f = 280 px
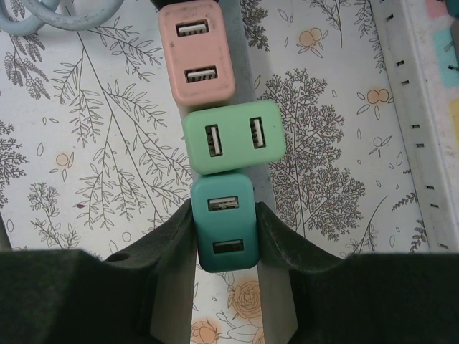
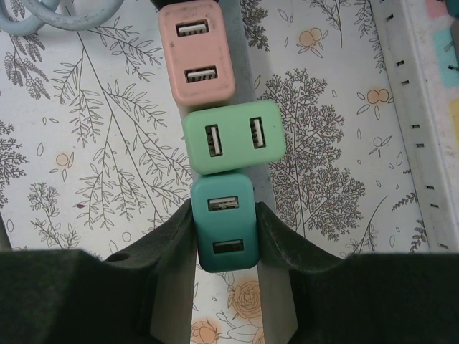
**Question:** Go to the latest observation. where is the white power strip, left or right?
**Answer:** Right

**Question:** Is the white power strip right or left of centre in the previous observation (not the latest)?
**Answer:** Right

